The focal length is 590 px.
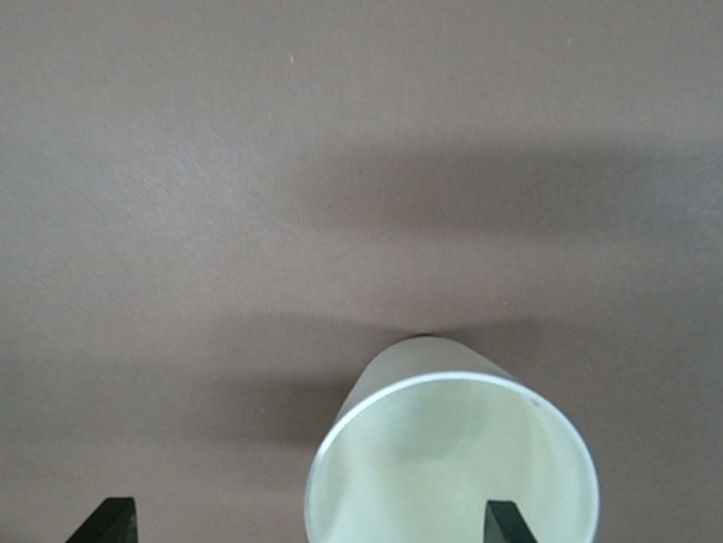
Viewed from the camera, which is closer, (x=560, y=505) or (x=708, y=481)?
(x=560, y=505)

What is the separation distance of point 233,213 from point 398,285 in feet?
0.225

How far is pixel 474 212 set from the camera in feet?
0.736

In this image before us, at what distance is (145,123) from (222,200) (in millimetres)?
40

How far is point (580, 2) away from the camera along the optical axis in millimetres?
214

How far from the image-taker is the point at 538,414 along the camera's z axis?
0.563 feet

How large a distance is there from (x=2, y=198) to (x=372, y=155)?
14.5 centimetres

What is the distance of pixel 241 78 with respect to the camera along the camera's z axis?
22.0 cm

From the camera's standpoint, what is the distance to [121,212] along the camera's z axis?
0.747 ft

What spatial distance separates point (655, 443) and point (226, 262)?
185 mm

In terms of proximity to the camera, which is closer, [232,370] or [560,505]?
[560,505]

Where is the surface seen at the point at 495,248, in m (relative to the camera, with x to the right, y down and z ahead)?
(0.051, -0.008, 0.226)

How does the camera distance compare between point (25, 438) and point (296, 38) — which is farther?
point (25, 438)

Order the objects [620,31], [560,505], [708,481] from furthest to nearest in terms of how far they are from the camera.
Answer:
[708,481]
[620,31]
[560,505]

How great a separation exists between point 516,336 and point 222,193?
126mm

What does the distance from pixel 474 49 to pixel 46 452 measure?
235 millimetres

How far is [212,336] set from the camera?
233 millimetres

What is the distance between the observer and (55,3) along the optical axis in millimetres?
219

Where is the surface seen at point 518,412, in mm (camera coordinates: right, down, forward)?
(57, 51, 212)

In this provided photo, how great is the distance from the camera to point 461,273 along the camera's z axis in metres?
0.227

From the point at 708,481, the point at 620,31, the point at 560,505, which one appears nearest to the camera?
the point at 560,505

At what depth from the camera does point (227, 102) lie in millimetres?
221

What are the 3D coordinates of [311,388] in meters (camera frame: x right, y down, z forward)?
(-0.020, 0.047, 0.235)
